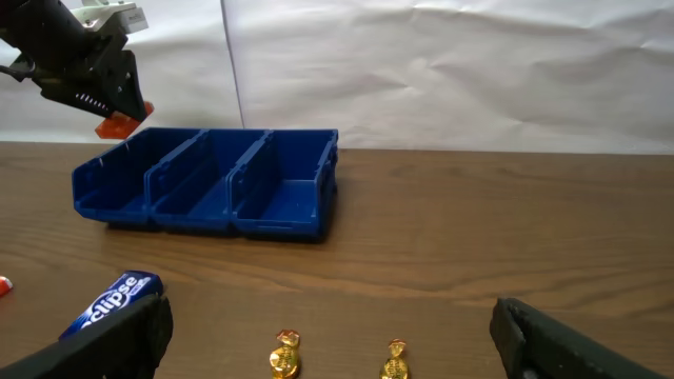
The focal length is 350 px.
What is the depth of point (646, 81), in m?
0.485
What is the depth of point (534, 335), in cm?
8.1
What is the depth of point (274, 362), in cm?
25.8
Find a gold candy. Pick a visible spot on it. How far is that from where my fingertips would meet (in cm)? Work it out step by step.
Where the fingertips would meet: at (336, 298), depth ≈ 9.9 cm
Gold candy: at (284, 358), depth ≈ 26.0 cm
Forward = object depth - fingertip depth = 26.0 - 9.9 = 16.1 cm
Right of the fingertips ≈ -3.8 cm
Down from the fingertips ≈ 9.5 cm
Straight-line distance = √(forward² + right² + down²) = √(16.1² + (-3.8)² + 9.5²) = 19.1 cm
